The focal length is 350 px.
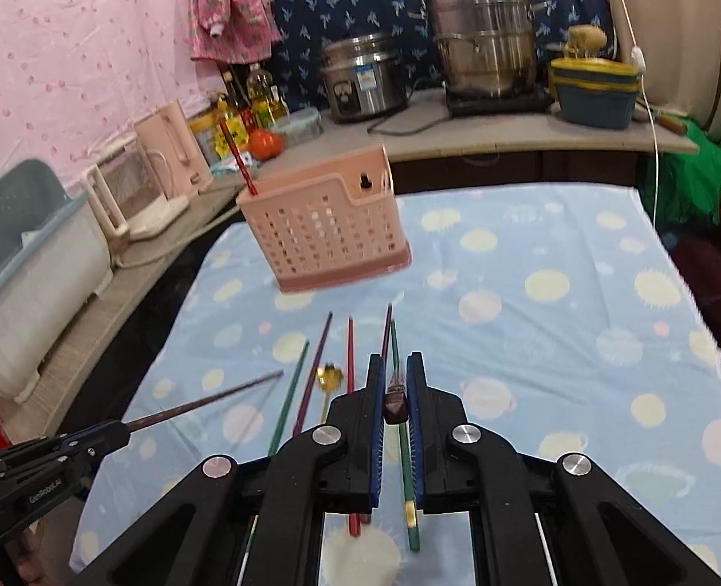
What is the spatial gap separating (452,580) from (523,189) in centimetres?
54.3

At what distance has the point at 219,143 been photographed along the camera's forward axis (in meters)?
0.970

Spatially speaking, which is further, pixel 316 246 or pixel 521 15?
pixel 521 15

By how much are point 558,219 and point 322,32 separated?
1.113m

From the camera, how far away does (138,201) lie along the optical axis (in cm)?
66.3

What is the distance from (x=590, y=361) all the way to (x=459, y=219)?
0.295 m

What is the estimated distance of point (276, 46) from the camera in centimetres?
110.3

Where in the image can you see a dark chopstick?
[396, 398]

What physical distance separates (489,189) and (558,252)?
0.661 feet

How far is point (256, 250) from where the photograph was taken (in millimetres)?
609

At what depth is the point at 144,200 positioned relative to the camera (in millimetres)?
671

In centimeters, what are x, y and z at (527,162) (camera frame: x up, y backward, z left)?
(31.2, -74.4, -39.7)

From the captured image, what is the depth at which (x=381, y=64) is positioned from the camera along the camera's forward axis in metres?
0.857

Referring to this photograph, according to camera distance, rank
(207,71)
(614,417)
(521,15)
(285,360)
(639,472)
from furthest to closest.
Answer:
1. (207,71)
2. (521,15)
3. (285,360)
4. (614,417)
5. (639,472)

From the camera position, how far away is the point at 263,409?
0.348m

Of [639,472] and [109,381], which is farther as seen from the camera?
[109,381]

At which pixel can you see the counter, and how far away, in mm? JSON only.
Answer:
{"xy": [538, 352], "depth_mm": 299}

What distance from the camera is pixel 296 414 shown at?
0.333 m

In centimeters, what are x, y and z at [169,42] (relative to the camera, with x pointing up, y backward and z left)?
(86.0, -88.2, 70.5)
